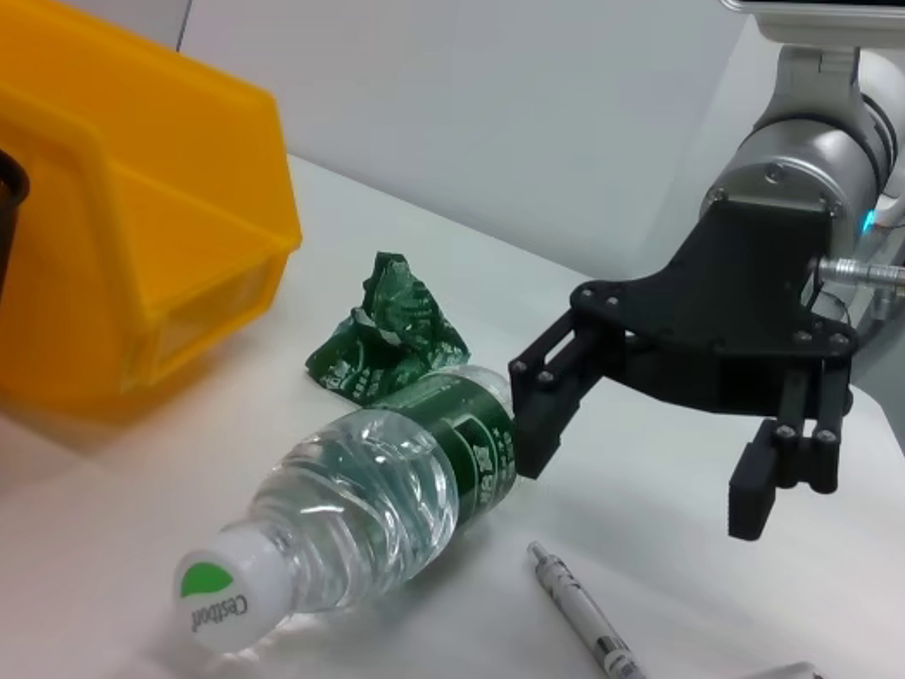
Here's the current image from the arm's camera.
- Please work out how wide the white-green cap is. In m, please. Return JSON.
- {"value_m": 0.036}
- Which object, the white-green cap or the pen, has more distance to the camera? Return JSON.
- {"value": "pen"}
